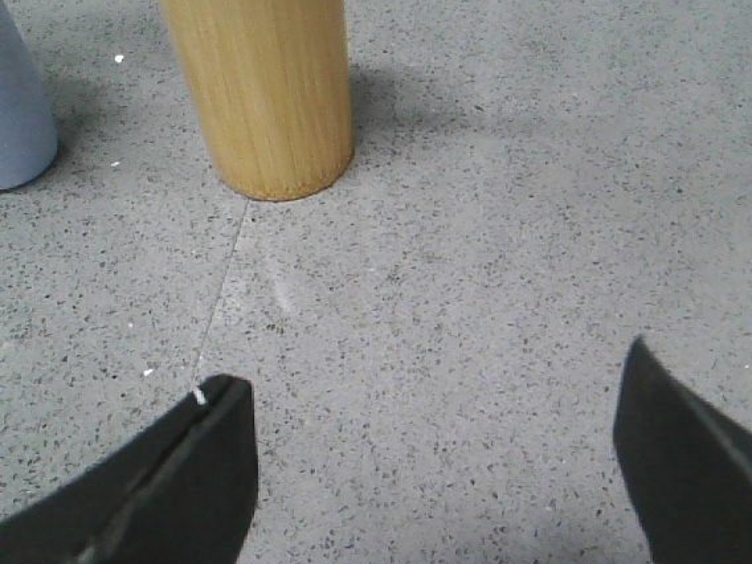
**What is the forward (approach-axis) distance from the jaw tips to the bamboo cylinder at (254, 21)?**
18.1 cm ahead.

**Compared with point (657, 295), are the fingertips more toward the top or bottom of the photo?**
The fingertips are nearer the bottom of the photo than point (657, 295).

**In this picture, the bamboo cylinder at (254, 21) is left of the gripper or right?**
Left, judging by the image.

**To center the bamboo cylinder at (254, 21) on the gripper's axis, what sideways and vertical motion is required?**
Shift 7.1 cm to the left and 6.0 cm up.

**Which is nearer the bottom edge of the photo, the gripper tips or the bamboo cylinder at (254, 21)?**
The gripper tips are nearer the bottom of the photo than the bamboo cylinder at (254, 21).

